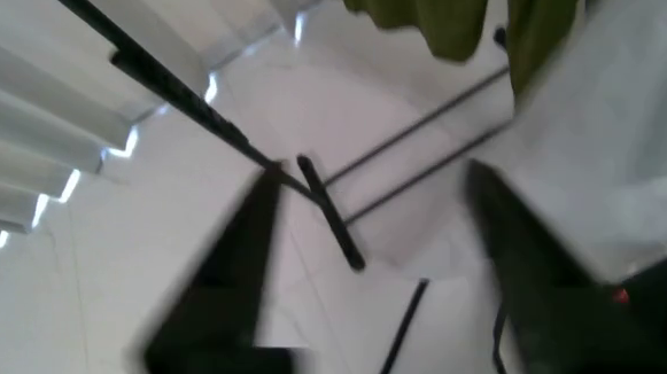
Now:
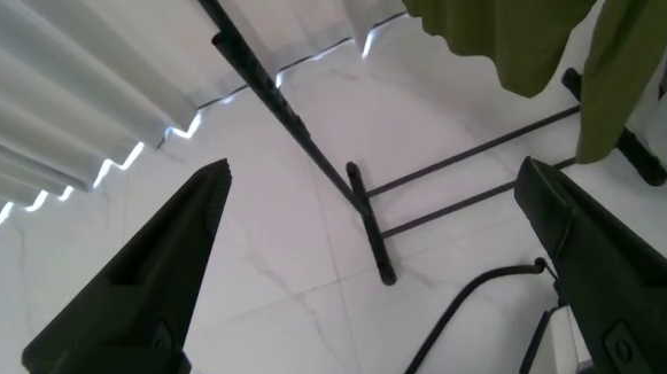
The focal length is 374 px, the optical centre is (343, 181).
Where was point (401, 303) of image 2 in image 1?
[372, 288]
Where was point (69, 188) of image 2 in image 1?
[4, 233]
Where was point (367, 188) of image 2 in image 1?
[322, 178]
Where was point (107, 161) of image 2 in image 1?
[42, 196]
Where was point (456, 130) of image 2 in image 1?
[399, 104]
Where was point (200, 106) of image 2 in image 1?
[133, 120]
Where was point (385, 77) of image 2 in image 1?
[321, 61]
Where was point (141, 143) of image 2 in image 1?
[77, 171]
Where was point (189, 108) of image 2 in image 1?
[122, 125]
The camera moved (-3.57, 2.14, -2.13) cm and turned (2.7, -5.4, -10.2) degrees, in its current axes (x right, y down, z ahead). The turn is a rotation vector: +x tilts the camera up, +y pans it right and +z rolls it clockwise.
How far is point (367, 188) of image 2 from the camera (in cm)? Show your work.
Same point in image 1: (322, 178)
Lens distortion: small
Corrected for the turn = (322, 178) rotated by (-2.7, 5.4, 10.2) degrees = (356, 195)
Shift in x = 356 - 367 = -11 px
Pixels from centre = 356 - 343 = 13 px
Depth = (focal length × move right - pixels from centre × move ahead) / shift = (374 × (-3.57) - 13 × (-2.13)) / (-11) = (-1335.18 - (-27.69)) / (-11) = -1307.49 / (-11) = 118.9 cm
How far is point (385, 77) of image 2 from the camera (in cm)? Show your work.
Same point in image 1: (321, 61)
Lens distortion: small
Corrected for the turn = (321, 61) rotated by (-2.7, 5.4, 10.2) degrees = (376, 81)
Shift in x = 376 - 385 = -9 px, too small to triangulate
Estimated depth ≈ 137.9 cm
